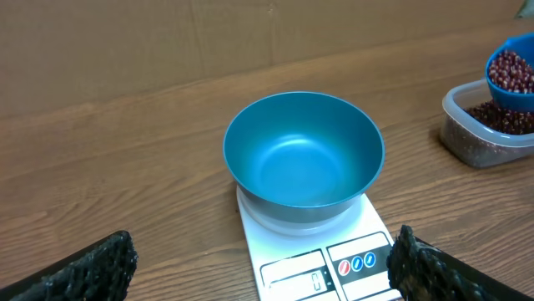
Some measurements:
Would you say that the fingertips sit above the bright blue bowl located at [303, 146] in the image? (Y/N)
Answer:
N
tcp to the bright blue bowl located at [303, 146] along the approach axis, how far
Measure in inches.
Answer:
10.2 in
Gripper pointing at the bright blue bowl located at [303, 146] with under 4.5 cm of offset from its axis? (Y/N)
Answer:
N
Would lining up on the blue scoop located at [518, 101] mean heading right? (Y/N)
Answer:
Y
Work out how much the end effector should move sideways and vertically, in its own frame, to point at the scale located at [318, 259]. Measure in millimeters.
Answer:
53 mm to the right, then 154 mm down
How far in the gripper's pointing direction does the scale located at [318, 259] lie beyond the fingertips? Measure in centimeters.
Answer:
13.4 cm
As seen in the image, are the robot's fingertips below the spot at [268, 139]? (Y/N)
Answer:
Y
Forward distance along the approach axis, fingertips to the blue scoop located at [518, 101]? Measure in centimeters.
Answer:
24.7 cm
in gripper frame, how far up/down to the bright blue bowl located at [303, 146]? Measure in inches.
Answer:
3.3 in down
